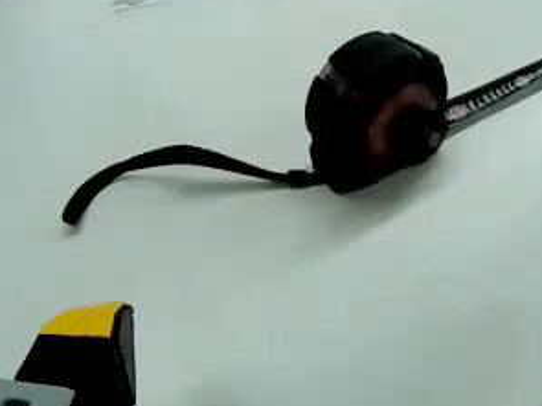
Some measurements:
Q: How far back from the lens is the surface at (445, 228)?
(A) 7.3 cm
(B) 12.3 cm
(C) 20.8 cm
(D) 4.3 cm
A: C
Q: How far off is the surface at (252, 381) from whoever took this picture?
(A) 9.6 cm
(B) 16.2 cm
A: B
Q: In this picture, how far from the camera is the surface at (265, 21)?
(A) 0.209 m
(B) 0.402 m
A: B
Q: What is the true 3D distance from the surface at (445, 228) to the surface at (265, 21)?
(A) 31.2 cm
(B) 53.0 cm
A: A
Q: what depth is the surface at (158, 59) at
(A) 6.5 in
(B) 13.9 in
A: B
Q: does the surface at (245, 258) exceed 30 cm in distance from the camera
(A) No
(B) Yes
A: A
